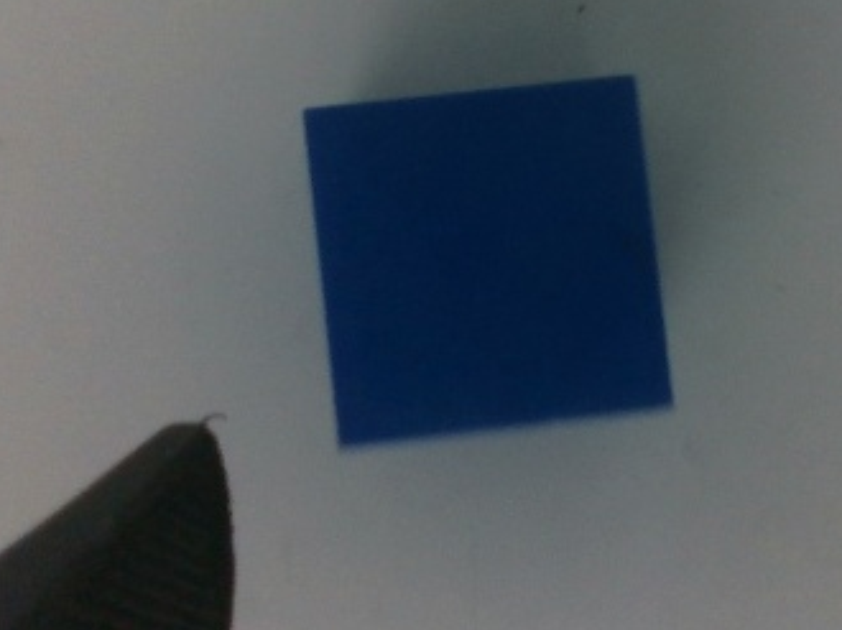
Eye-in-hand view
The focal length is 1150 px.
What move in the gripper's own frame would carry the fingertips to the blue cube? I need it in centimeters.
1.3 cm left; 1.2 cm up; 6.3 cm forward
